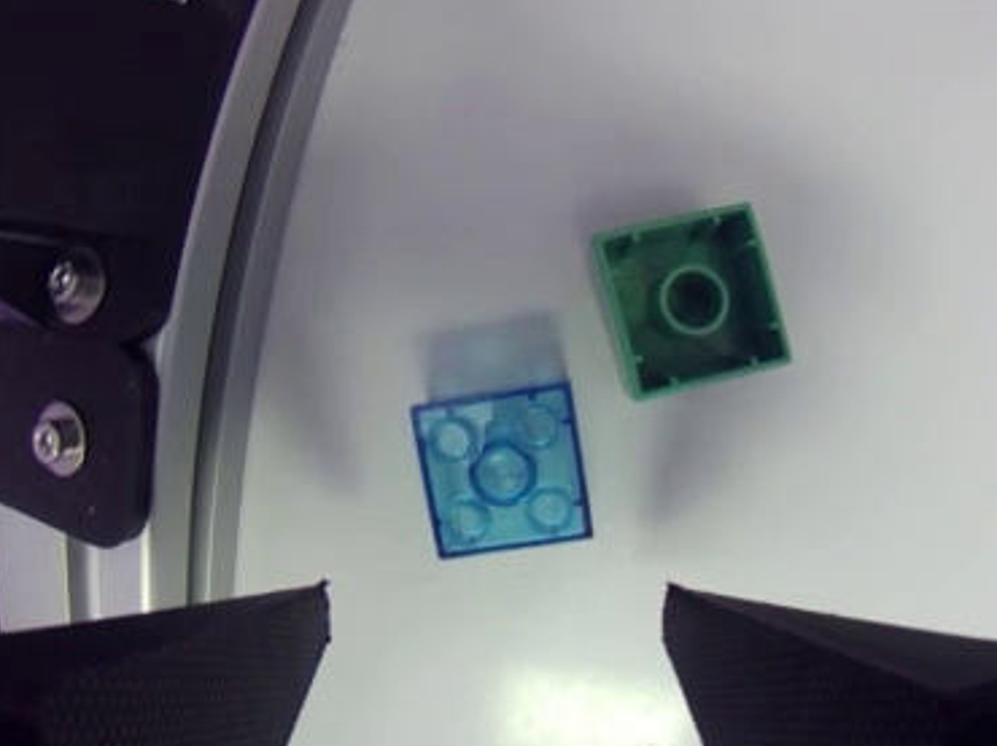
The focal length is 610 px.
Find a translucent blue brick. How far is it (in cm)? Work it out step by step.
Position in the image: (502, 445)
Endpoints: (424, 483), (582, 459)
Span in pixels = √((582 - 424)² + (483 - 459)²) = 160 px
True span ≈ 3.1 cm
Distance = focal length × true span / span in pixels = 610 × 3.1 / 160 = 11.8 cm
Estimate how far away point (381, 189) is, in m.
0.130
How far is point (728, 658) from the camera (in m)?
0.082
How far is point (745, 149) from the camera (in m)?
0.122
